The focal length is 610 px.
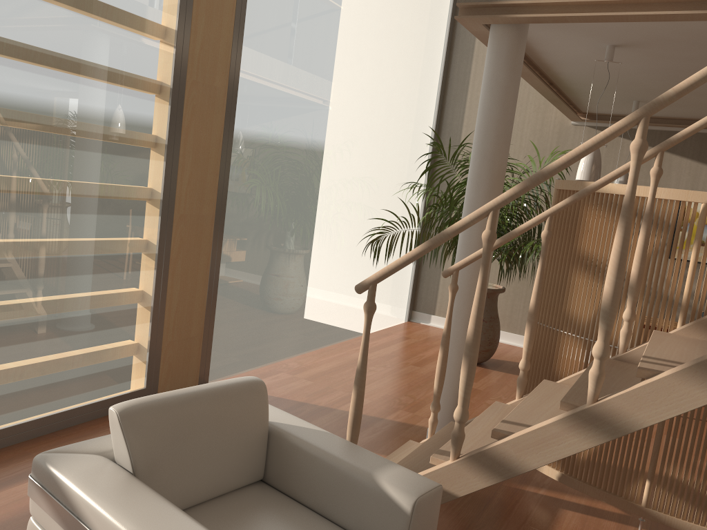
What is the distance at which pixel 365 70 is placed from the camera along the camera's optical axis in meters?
5.34

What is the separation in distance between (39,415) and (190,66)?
209cm

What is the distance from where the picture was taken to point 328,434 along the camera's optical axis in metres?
2.19

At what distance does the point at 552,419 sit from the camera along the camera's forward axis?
2.03 meters

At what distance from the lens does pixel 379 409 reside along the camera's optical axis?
415 cm

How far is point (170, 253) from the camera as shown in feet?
12.1

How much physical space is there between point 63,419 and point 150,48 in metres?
2.04

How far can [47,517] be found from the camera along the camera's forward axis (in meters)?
1.75

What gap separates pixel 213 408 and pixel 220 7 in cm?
266

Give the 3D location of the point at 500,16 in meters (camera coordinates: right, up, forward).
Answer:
(0.74, 1.25, 3.09)

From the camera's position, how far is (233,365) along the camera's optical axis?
445 centimetres

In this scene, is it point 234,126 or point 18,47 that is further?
point 234,126

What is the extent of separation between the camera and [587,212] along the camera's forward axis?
3.08 m

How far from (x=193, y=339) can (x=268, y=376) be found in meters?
0.75

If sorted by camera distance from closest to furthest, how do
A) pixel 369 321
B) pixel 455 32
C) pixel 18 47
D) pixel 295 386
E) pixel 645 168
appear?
1. pixel 369 321
2. pixel 18 47
3. pixel 295 386
4. pixel 645 168
5. pixel 455 32

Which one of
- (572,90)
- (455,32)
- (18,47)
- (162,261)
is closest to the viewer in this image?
(18,47)

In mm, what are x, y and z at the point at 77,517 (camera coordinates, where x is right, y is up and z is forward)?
(-735, -675, 1632)

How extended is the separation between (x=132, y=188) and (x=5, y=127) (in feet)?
2.48

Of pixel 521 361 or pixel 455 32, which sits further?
pixel 455 32

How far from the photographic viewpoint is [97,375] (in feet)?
11.1

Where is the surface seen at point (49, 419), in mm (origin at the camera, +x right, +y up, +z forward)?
(-1574, -799, 3169)

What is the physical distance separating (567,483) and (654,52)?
2532 mm

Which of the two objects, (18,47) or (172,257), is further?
(172,257)
